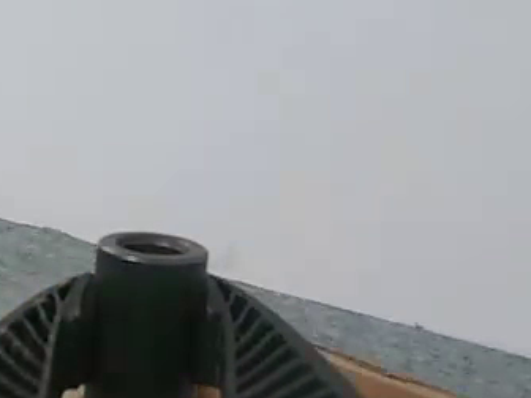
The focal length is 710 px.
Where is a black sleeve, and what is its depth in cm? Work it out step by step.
Location: (144, 343)
Opposite edges: (92, 347), (202, 357)
Span in pixels = sqrt((202 - 92)^2 + (357 - 347)^2) = 110 px
Real span: about 1.9 cm
Distance from the camera = focal length * real span / span in pixels = 710 * 1.9 / 110 = 12.3 cm
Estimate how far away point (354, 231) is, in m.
0.378
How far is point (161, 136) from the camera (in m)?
0.416
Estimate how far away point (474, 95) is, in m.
0.340
